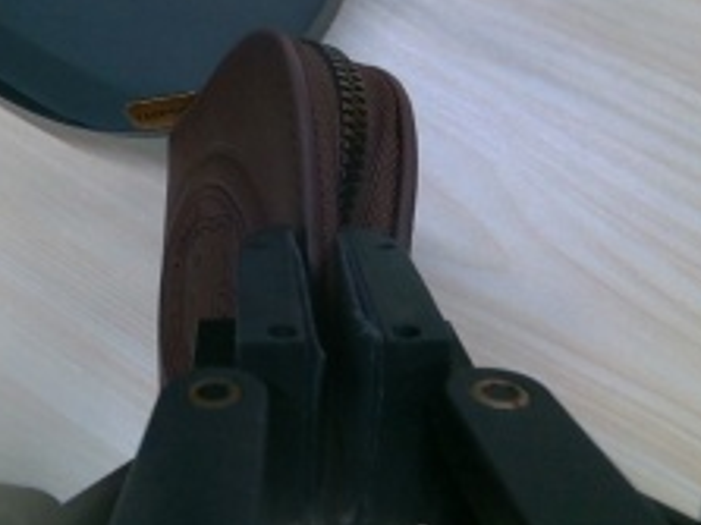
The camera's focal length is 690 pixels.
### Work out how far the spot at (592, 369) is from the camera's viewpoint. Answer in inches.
9.7 in

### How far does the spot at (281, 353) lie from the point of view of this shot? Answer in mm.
77 mm

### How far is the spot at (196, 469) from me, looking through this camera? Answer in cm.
6.0 cm

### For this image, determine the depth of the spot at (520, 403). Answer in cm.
7.4 cm

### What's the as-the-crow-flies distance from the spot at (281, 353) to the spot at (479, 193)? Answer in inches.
6.9 in

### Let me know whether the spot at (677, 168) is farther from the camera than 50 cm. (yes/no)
no

